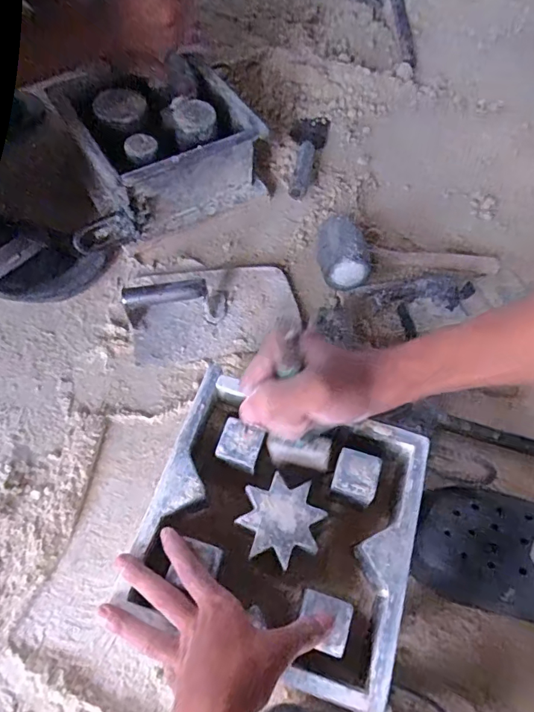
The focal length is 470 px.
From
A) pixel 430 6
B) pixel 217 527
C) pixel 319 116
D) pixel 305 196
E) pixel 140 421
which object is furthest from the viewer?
pixel 430 6

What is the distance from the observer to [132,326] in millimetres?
629

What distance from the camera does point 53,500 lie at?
0.531 m

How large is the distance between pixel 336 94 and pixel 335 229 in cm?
38.3

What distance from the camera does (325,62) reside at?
0.868 metres

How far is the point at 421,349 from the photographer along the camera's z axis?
0.331 meters

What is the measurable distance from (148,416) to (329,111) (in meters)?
0.652

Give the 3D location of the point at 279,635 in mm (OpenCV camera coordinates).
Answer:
(9, 198, 333)

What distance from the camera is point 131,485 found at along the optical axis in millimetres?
549

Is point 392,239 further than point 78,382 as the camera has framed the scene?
Yes

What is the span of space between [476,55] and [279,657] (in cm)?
122.7

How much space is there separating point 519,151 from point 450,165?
15.2 centimetres

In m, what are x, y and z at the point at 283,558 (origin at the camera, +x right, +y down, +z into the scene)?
(0.014, 0.172, 0.399)

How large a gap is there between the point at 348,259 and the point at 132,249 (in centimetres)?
31.4

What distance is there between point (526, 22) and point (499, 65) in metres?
0.097

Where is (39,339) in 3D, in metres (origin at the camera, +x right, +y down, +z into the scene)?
(-0.305, -0.022, 0.628)

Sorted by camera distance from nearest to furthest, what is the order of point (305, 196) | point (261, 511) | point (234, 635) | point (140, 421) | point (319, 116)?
point (234, 635), point (261, 511), point (140, 421), point (305, 196), point (319, 116)

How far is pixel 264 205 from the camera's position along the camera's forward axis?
2.463 feet

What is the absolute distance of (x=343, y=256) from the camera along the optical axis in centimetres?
62.9

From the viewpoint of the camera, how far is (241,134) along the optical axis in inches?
25.31

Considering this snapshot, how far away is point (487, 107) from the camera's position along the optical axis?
3.017 ft

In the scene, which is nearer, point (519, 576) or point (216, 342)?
point (519, 576)

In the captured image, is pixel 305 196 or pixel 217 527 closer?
pixel 217 527
